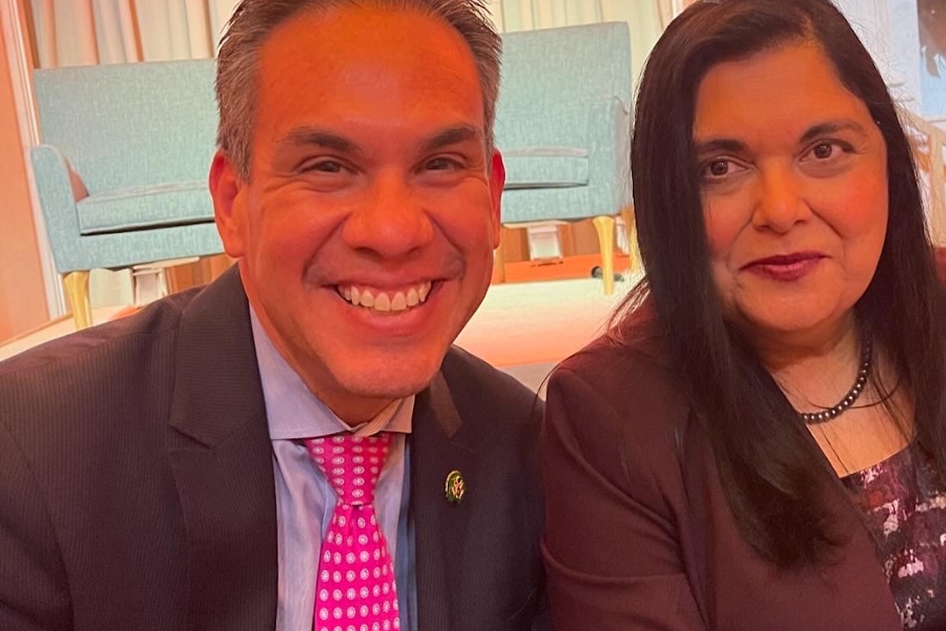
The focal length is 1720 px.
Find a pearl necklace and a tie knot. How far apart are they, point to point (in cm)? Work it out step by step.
Pearl necklace: at (850, 392), depth ≈ 137.8 cm
Tie knot: at (351, 464), depth ≈ 132.4 cm
Offset across the image ≈ 39.6 cm
Depth offset = 137.8 - 132.4 = 5.4 cm
Straight-line distance = √(offset across the image² + depth offset²) = √(39.6² + 5.4²) = 40.0 cm
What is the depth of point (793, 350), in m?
1.380
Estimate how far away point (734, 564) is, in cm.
130.8
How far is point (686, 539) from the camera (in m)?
1.318
